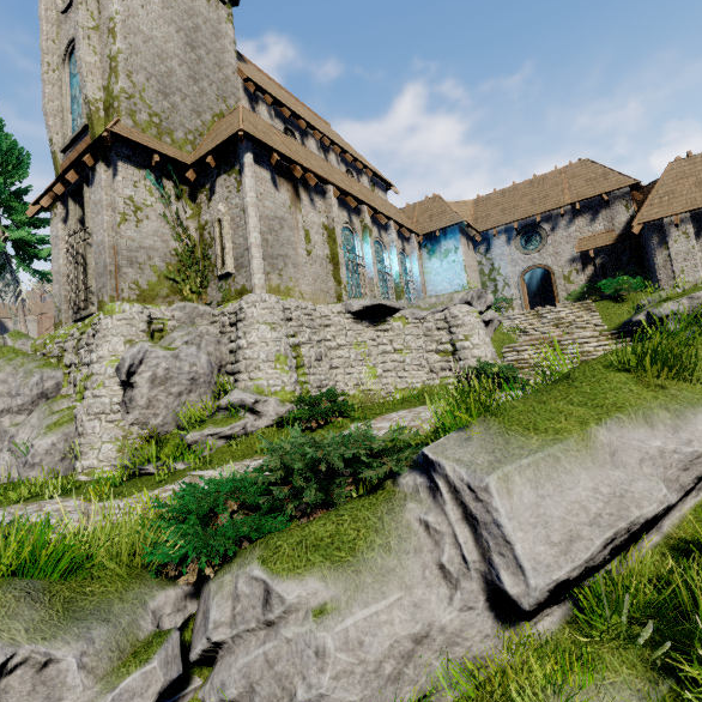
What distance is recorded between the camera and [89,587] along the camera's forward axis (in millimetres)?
3897

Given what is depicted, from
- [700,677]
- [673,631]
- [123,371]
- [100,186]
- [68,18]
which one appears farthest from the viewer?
[68,18]

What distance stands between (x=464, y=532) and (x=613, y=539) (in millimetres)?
1397

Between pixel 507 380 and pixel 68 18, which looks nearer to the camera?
pixel 507 380

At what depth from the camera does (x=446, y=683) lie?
4001 mm

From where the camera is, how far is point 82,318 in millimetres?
13934

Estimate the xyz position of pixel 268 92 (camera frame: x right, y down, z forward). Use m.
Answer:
(-4.20, -13.19, 19.09)

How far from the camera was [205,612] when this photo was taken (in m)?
4.30

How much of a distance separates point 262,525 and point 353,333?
37.7 feet

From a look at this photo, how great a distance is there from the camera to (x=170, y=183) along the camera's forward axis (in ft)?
47.0

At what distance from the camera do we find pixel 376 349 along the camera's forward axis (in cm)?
1620

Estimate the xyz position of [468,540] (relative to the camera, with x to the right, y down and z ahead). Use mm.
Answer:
(1212, 1954, 4050)

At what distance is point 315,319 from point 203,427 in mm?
6491

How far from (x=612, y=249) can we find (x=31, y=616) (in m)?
27.5

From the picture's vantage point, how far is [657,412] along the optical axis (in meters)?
4.45

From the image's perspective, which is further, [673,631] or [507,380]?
[507,380]

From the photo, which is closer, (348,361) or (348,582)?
(348,582)

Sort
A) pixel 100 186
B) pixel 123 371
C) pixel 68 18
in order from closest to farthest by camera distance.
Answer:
pixel 123 371 < pixel 100 186 < pixel 68 18

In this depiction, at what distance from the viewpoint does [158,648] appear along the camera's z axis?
3507mm

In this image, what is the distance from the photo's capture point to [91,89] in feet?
43.9

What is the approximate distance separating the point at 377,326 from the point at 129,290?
9.42 meters

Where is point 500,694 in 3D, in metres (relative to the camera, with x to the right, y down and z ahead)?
(1.43, 3.30, 3.83)

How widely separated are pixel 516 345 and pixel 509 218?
11487 mm
